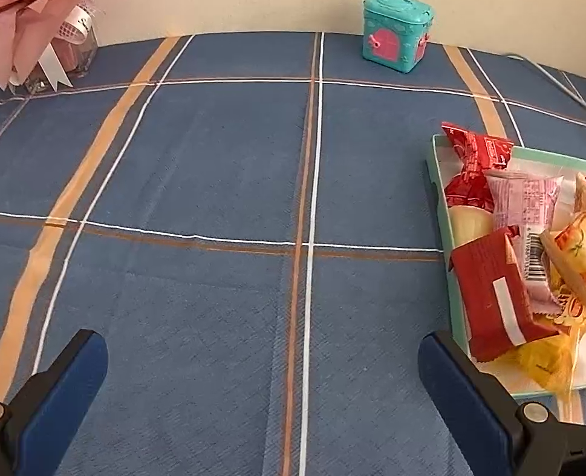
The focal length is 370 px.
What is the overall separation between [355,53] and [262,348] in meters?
0.411

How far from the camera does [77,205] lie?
309 mm

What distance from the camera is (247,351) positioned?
23.8 cm

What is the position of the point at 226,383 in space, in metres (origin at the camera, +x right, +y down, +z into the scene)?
(-0.042, 0.094, 0.225)

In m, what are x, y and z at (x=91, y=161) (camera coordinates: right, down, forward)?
(-0.210, -0.080, 0.344)

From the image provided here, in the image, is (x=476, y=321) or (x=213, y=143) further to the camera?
(x=213, y=143)

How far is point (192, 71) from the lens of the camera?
0.438 meters

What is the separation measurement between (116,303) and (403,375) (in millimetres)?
212

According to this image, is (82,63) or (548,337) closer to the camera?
(548,337)

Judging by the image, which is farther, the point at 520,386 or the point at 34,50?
the point at 34,50

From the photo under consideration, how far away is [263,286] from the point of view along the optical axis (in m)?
0.267

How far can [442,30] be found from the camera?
1.587ft

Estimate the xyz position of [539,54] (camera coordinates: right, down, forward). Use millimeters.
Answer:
(435, -309, 481)

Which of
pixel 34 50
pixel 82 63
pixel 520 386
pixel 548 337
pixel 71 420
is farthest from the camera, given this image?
pixel 82 63

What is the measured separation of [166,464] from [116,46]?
1.974 feet

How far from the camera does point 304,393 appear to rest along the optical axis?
0.730 feet

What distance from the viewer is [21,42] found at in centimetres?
32.6

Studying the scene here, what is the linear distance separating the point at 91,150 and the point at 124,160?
5.2 cm

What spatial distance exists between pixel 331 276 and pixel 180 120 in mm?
239

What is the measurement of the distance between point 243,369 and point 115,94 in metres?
0.385

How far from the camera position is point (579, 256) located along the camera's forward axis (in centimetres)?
18.8

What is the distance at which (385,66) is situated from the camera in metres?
0.446

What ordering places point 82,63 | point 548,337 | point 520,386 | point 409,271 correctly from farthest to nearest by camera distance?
1. point 82,63
2. point 409,271
3. point 520,386
4. point 548,337
